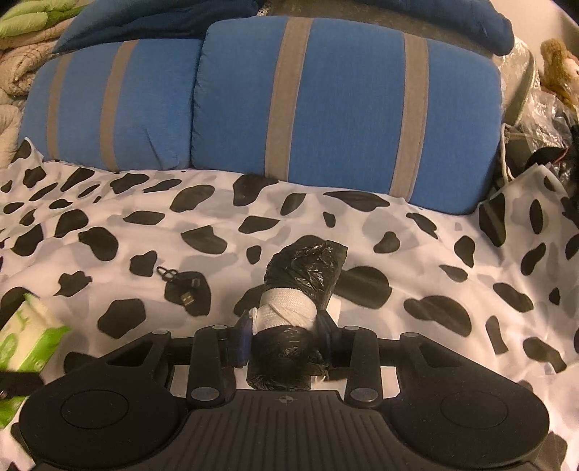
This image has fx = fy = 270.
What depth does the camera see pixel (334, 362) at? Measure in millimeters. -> Approximately 98 millimeters.
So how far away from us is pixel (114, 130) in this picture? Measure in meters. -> Approximately 0.454 meters.
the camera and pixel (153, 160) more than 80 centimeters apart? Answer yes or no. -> No.
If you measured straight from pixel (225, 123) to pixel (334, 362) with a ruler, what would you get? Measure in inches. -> Approximately 18.0 inches.
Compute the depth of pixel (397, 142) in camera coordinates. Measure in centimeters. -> Approximately 39.4 centimeters.
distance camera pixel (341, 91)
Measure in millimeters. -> Approximately 378 millimeters.
